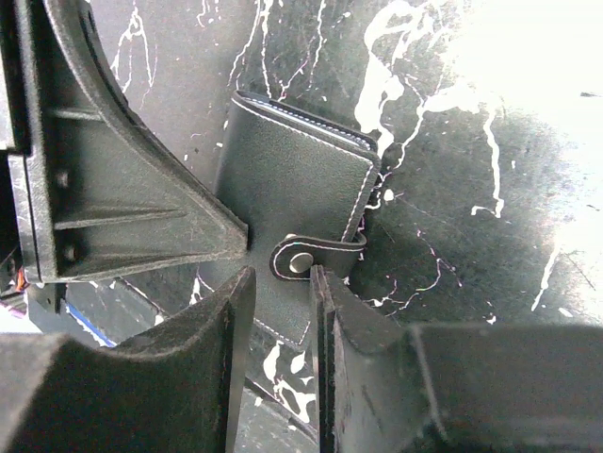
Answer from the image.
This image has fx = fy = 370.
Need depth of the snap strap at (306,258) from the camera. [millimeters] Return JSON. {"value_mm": 158}
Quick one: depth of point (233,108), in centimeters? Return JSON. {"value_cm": 16.4}
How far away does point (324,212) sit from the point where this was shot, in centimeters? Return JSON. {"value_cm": 15.6}
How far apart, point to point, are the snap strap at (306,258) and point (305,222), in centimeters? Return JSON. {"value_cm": 1.6}
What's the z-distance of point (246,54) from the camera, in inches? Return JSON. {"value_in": 7.0}
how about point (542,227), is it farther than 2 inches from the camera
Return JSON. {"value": true}
